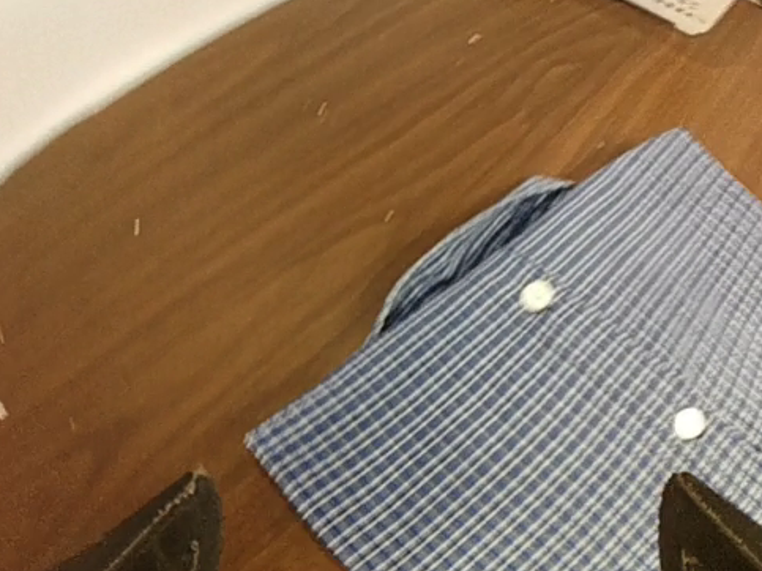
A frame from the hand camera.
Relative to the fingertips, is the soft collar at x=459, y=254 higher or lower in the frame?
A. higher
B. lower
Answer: A
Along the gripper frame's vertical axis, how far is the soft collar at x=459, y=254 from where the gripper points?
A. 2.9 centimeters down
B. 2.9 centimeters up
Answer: A
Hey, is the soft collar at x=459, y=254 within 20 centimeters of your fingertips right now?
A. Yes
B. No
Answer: A
